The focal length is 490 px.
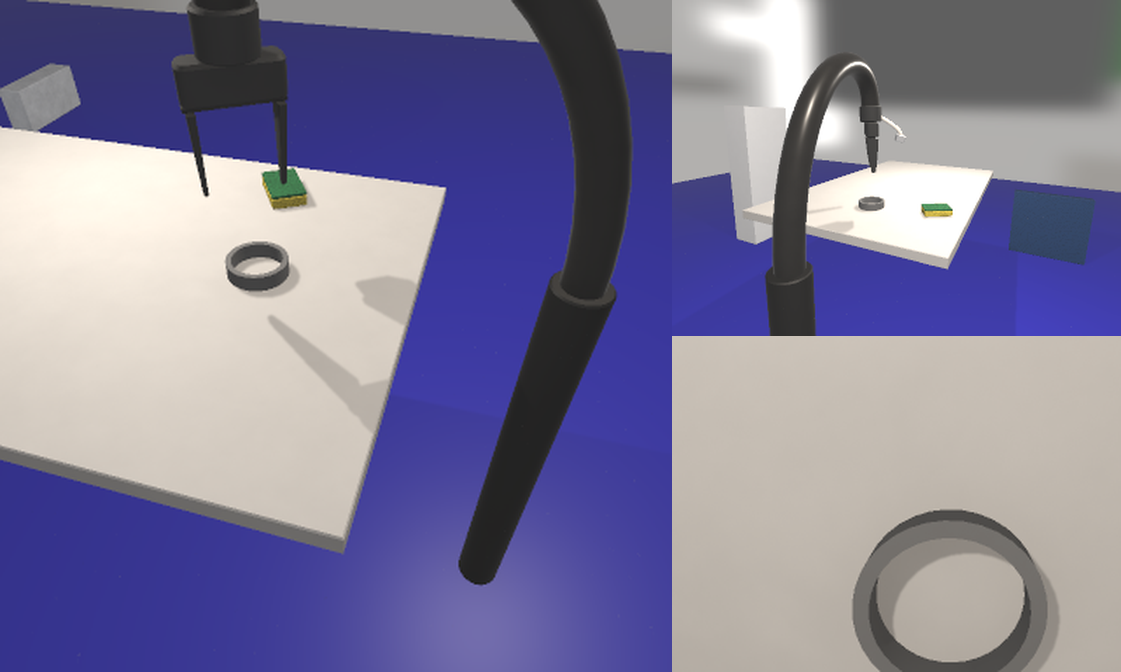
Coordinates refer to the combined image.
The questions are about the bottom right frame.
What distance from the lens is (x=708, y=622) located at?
266 mm

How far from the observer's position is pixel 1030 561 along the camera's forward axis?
0.212 m

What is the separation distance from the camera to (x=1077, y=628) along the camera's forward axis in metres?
0.241

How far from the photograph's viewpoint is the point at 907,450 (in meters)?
0.233

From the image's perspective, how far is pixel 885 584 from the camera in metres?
0.248
